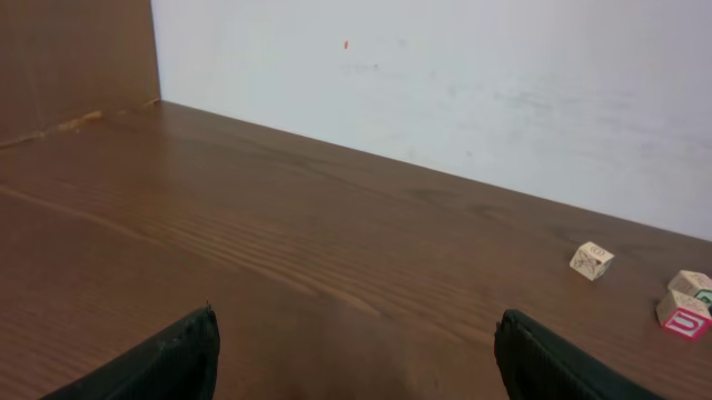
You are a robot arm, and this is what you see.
(1) depth of point (61, 46)
Report lengths in inches.
Solution: 19.8
(2) the depth at point (282, 338)? Report lengths in inches.
Solution: 11.2
(3) How far does the camera sit from the white wall near (446, 77)? Report lengths in inches.
Solution: 21.0
(4) Tell me the distance from the camera to point (418, 35). Report lengths in inches.
Solution: 20.4
(5) Work out how far point (566, 217) is from the camera's viewpoint. Report lengths in inches.
Solution: 21.3
(6) What depth would a depth sensor at the camera report for point (595, 80)? Report lengths in inches.
Solution: 19.1
(7) So which is further, point (414, 72) or point (418, 217)?
Solution: point (414, 72)
